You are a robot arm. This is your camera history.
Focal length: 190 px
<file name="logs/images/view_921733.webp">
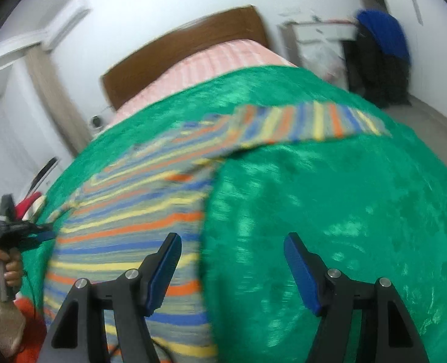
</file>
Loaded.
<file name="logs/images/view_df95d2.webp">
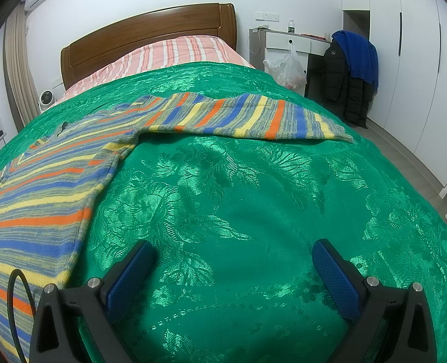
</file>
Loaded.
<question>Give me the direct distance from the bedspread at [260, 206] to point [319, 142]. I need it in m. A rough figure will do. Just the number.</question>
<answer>0.10</answer>
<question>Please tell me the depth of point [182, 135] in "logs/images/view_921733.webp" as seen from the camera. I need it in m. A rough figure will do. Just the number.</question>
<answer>0.41</answer>
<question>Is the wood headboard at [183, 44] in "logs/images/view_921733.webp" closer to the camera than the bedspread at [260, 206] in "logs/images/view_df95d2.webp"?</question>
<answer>Nope</answer>
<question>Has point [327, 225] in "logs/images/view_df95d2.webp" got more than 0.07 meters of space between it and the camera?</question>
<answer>Yep</answer>
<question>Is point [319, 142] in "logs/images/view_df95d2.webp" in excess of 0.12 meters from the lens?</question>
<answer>Yep</answer>
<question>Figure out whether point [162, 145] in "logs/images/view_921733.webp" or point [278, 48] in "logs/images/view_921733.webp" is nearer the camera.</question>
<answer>point [162, 145] in "logs/images/view_921733.webp"</answer>
